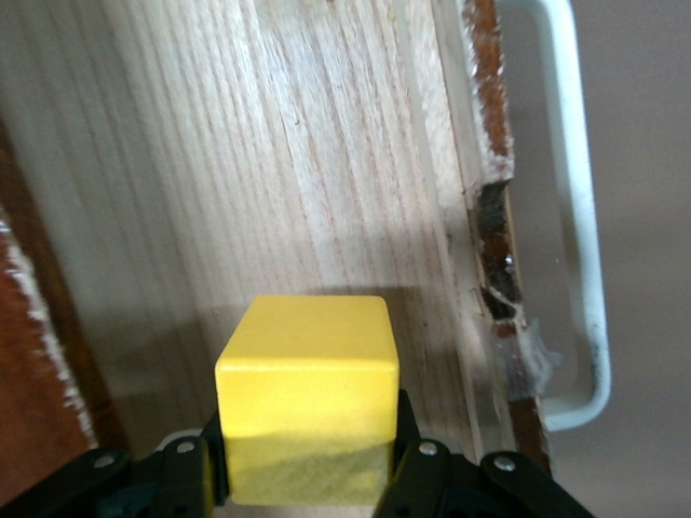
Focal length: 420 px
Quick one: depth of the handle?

about 14.5 cm

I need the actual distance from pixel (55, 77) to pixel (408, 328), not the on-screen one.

about 20.3 cm

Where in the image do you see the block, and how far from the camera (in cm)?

(305, 394), 10.9 cm

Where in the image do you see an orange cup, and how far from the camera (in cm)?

I can't see the orange cup here.

